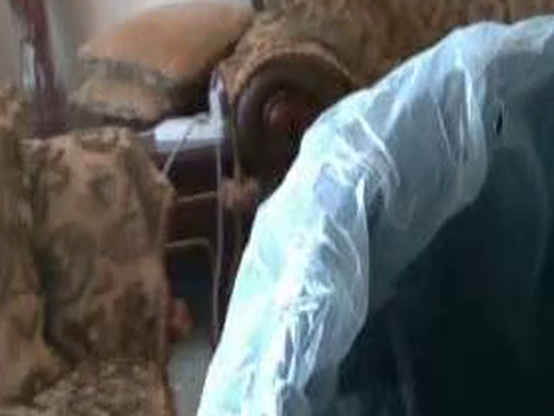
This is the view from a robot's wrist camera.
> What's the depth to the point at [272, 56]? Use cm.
154.6 cm
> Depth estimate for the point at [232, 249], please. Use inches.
64.4 in
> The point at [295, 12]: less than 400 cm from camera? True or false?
true
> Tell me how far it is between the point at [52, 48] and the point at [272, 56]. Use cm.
116.9 cm
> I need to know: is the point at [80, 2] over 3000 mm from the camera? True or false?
false
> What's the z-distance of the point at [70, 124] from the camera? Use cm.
210.1 cm
